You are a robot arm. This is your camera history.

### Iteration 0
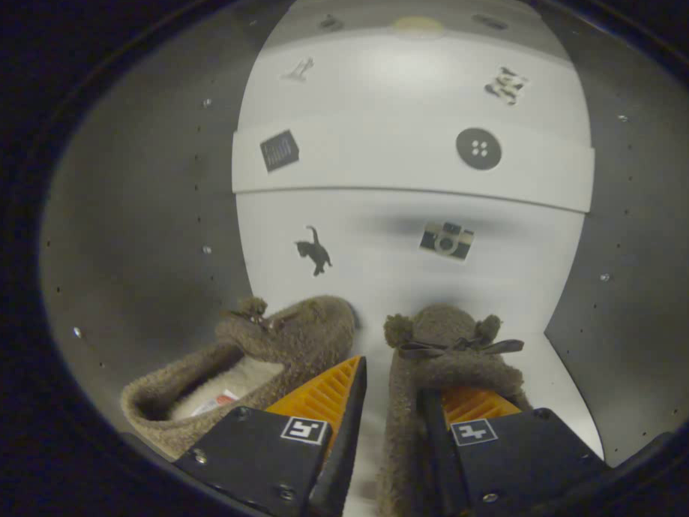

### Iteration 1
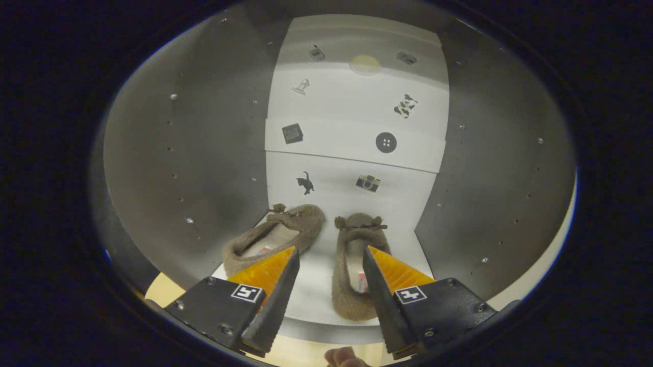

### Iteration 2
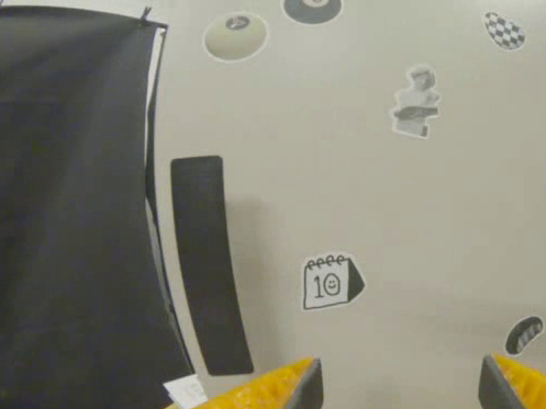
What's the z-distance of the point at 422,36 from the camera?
0.235 m

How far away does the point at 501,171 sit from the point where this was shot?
0.244 m

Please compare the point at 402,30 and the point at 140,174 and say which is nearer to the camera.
The point at 402,30

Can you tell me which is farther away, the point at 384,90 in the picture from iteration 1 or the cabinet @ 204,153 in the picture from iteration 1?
The point at 384,90 in the picture from iteration 1

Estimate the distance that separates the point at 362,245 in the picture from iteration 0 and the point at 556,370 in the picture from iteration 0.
0.235 m

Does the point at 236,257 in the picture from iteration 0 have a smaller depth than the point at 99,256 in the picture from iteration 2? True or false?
True

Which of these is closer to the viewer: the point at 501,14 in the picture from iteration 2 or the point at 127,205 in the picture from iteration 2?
The point at 501,14 in the picture from iteration 2

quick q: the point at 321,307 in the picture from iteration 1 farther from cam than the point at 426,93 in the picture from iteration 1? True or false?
False

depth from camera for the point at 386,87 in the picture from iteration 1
0.234 m

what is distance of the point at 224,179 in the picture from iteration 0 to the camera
0.215 m

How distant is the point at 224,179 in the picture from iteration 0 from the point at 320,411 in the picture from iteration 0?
0.235 m

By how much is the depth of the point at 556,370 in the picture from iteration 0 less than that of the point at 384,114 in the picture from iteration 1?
0.113 m

